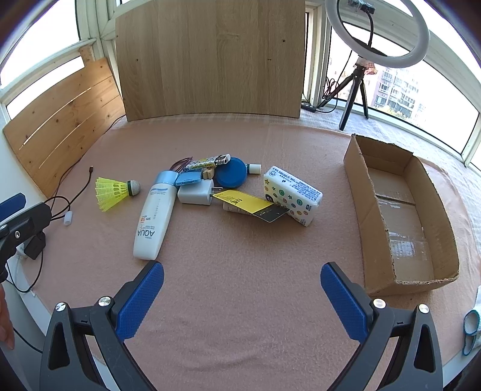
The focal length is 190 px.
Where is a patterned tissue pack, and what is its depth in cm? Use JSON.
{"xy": [291, 194], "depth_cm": 20.9}
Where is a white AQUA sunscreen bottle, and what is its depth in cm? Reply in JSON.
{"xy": [154, 215], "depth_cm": 23.1}
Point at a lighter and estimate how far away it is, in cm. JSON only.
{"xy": [207, 162], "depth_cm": 27.3}
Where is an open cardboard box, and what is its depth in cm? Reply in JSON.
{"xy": [399, 210], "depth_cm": 23.7}
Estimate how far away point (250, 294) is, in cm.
19.1
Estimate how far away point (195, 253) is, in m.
0.224
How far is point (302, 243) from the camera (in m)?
0.224
